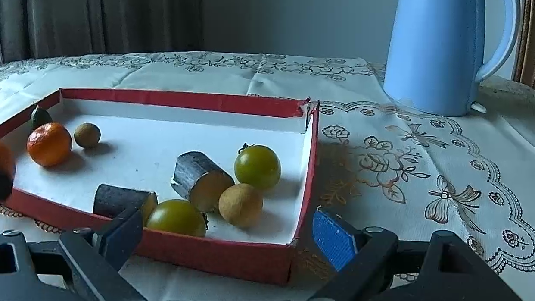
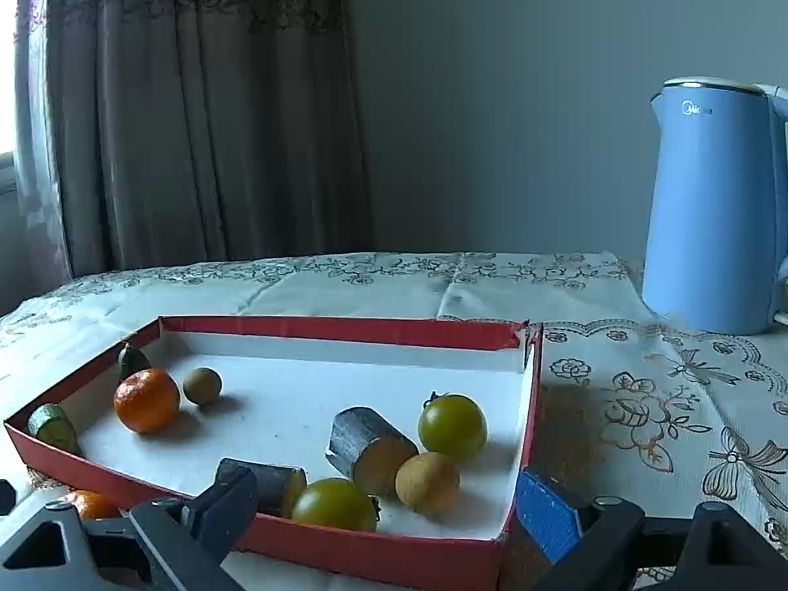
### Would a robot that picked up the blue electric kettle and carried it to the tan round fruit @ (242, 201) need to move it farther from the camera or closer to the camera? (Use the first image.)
closer

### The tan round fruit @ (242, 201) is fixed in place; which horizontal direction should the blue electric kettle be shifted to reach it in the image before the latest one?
left

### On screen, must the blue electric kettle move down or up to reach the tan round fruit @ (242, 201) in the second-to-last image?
down

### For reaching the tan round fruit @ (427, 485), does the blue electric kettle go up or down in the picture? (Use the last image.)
down

